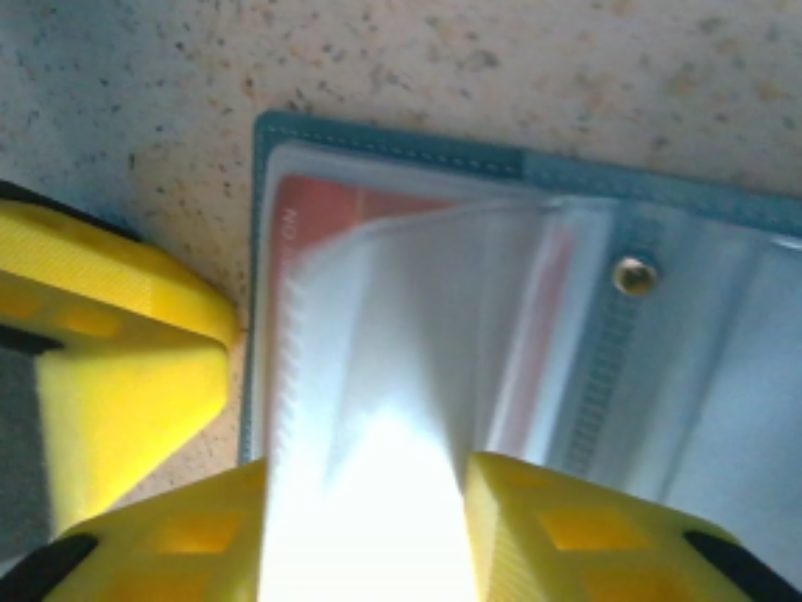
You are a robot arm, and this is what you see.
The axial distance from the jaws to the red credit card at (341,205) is 3.2 cm.
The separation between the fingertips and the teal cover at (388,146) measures 6.1 cm.
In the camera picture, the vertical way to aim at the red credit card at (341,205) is up.
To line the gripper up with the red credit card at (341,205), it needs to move 0.8 cm left.
